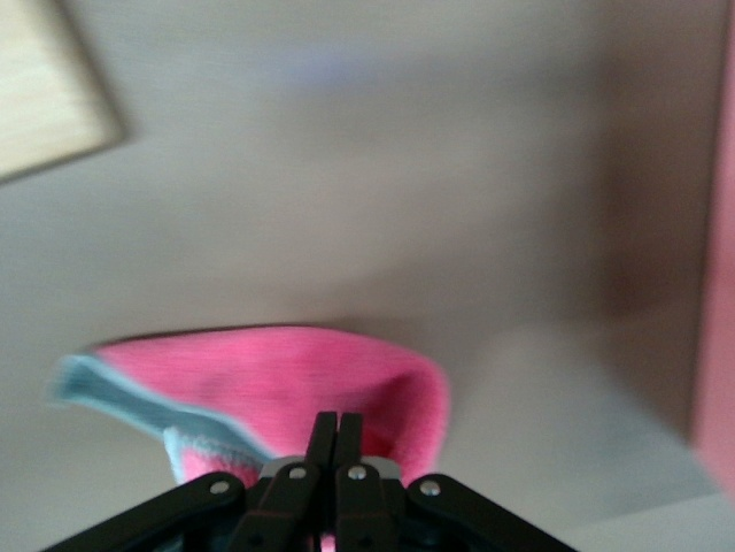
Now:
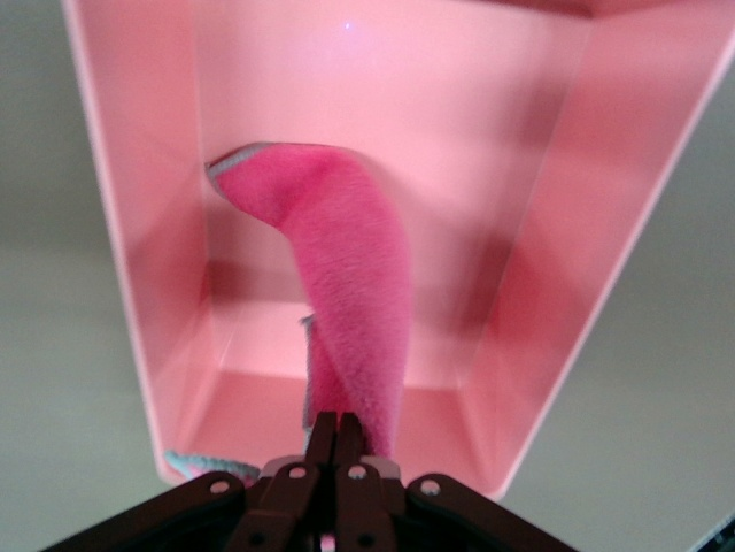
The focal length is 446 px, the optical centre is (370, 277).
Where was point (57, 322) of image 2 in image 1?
[509, 467]
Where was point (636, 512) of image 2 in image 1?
out of view
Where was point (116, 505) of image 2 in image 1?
out of view
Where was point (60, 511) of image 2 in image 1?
out of view
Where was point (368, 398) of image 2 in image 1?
moved
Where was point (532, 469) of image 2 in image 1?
out of view
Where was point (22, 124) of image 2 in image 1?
[500, 230]
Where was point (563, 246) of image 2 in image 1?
out of view
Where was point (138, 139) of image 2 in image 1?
out of view
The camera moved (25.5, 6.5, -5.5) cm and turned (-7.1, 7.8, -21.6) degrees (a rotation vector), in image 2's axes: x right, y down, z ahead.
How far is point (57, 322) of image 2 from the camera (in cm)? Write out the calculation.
Same point in image 1: (509, 467)
Lens distortion: small
With the camera's turn undone = (509, 467) rotated by (7.1, -7.8, 21.6) degrees = (378, 426)
Disparity in x = 378 - 57 = 321 px
Pixels from centre = 378 - 370 = 8 px
Depth = (focal length * move right - pixels from centre * move ahead) / disparity = (446 * 25.5 - 8 * (-5.5)) / 321 = (11373 - (-44)) / 321 = 11417 / 321 = 35.6 cm
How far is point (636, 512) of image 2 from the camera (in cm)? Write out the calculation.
Same point in image 1: out of view, so can't triangulate
Depth by eye ≈ 52.3 cm
